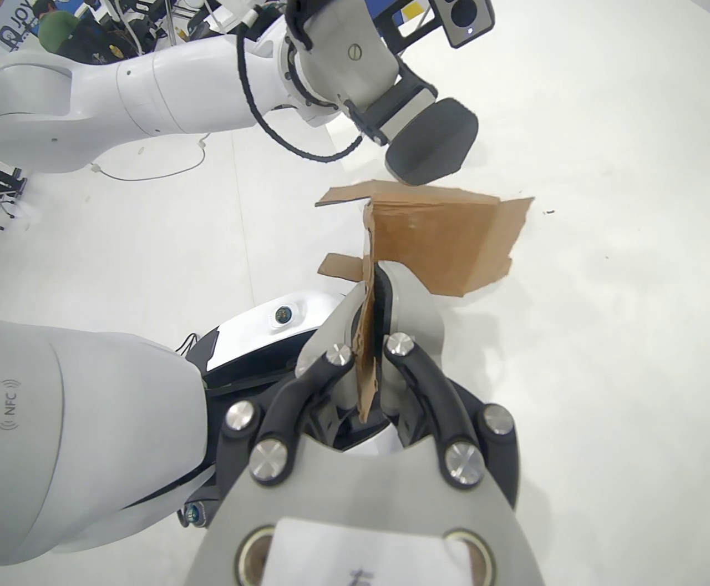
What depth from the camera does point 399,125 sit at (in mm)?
167

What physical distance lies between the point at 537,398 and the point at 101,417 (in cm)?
41.6

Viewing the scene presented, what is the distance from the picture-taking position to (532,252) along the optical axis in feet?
1.00

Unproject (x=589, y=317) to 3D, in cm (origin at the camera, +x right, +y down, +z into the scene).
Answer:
(23.1, 3.9, 27.1)

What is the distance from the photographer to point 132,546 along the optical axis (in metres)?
0.92

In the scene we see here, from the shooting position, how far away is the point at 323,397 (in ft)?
0.25

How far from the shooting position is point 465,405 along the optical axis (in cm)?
7.5

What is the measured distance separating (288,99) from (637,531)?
51.1cm

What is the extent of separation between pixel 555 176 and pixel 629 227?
0.10 m

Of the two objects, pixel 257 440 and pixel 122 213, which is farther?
pixel 122 213

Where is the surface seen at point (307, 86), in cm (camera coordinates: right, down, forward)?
(-4.8, -16.2, 21.7)

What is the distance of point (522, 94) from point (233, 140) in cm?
166.3

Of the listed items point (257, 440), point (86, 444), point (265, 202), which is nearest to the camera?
point (257, 440)

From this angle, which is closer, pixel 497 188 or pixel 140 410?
pixel 140 410

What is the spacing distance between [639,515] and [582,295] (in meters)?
0.21

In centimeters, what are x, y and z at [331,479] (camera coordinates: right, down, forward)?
(-0.7, 4.3, 5.6)

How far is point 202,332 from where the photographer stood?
1.22m

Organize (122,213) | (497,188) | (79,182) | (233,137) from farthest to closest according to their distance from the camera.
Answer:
(79,182)
(122,213)
(233,137)
(497,188)

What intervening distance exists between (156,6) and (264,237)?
3.15 meters

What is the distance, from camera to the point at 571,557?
219 millimetres

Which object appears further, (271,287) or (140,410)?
(271,287)

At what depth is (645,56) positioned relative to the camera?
32.3 cm

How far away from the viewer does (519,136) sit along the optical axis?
35.0 centimetres
